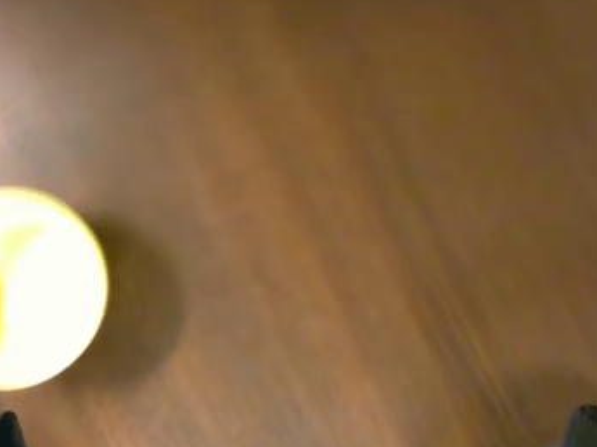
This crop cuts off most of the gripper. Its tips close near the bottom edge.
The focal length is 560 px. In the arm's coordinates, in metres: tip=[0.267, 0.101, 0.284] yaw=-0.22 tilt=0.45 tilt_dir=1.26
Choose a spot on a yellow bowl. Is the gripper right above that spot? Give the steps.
Yellow bowl: pixel (7, 279)
Spot straight below the gripper: (282, 285)
Error right in the picture ~ -0.189 m
Error up in the picture ~ 0.002 m
Picture right, in the arm's axes = (cos(yaw), sin(yaw)) = (cos(-0.22), sin(-0.22)) = (0.976, -0.218)
Picture up, in the arm's axes = (-sin(yaw), cos(yaw)) = (0.218, 0.976)
Move = error right * picture right + error up * picture up = -0.189 * (0.976, -0.218) + 0.002 * (0.218, 0.976) = (-0.184, 0.043) m
Target = tip + move = (0.267, 0.101) + (-0.184, 0.043) = (0.083, 0.144) m
Length of the move = sqrt((-0.184)**2 + 0.043**2) = 0.189 m
Lined up (within 0.02 m)? 0.189 >= 0.02, so no
